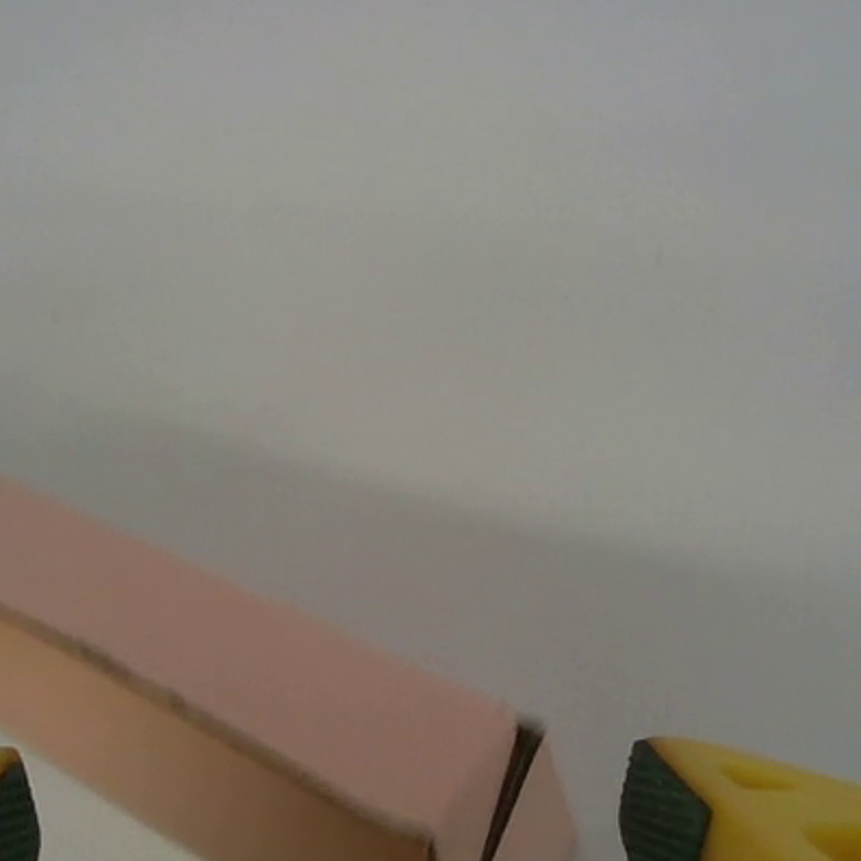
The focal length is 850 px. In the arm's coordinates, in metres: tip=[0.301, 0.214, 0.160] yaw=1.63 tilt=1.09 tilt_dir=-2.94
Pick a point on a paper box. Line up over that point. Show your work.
Paper box: at (384, 801)
Where the gripper would land: (397, 846)
Gap right in the picture ≈ -0.001 m
Gap up in the picture ≈ 0.007 m
Picture right, in the arm's axes = (cos(yaw), sin(yaw)) = (cos(1.63), sin(1.63)) = (-0.059, 0.998)
Picture up, in the arm's axes = (-sin(yaw), cos(yaw)) = (-0.998, -0.059)
Move = gap right · picture right + gap up · picture up = -0.001 · (-0.059, 0.998) + 0.007 · (-0.998, -0.059) = (-0.007, -0.001) m
Target = tip + move = (0.301, 0.214) + (-0.007, -0.001) = (0.294, 0.213) m
Length of the move = √((-0.007)² + (-0.001)²) = 0.007 m
Lined up to begin with (within 0.02 m)? 0.007 < 0.02, so yes
